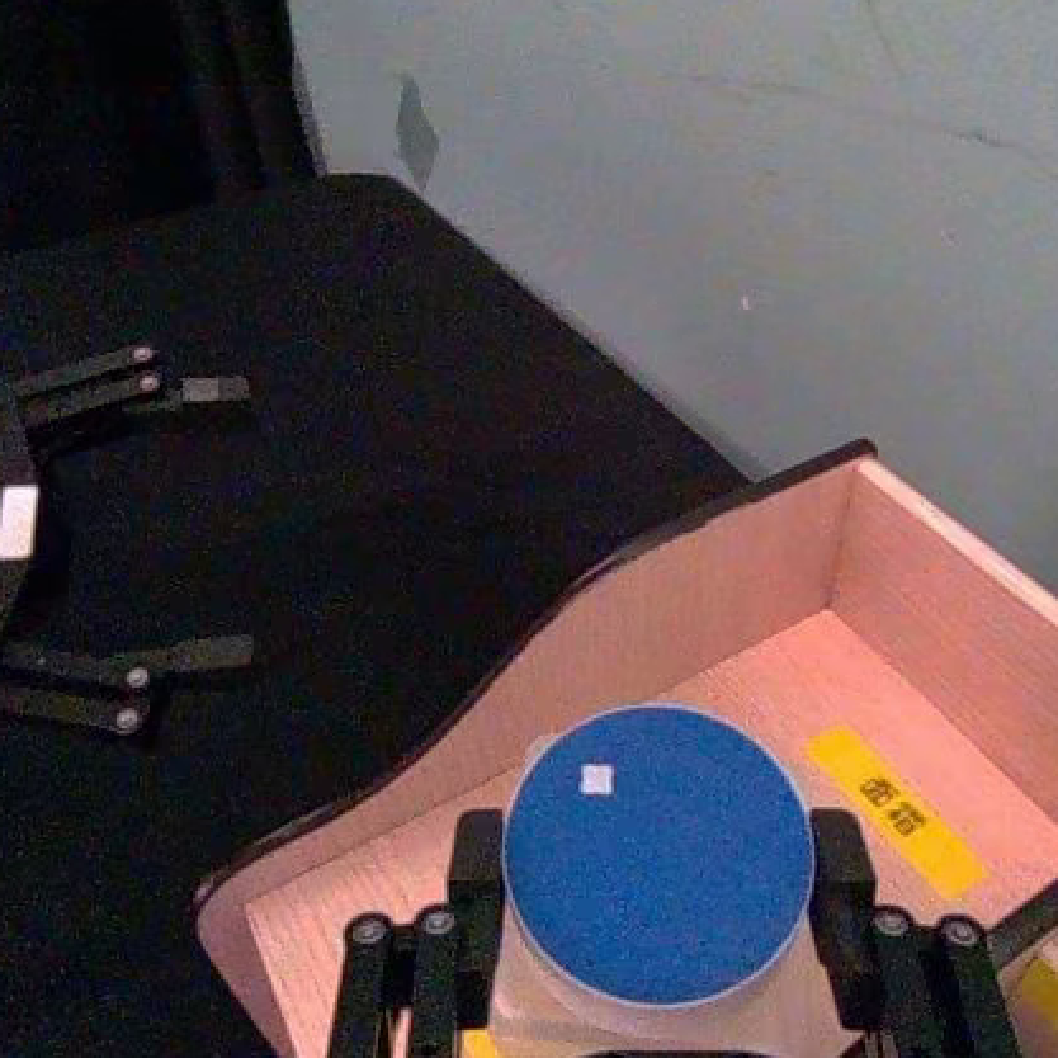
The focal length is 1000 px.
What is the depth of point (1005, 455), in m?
0.336
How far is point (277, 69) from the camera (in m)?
0.791
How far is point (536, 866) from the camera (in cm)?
15.0
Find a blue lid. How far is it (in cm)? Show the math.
Location: (658, 843)
Edge pixels: (520, 787), (797, 925)
Span in pixels = sqrt((797 - 520)**2 + (925 - 787)**2) = 309 px
Real span ~ 4.6 cm
Depth = focal length * real span / span in pixels = 1000 * 4.6 / 309 = 14.9 cm
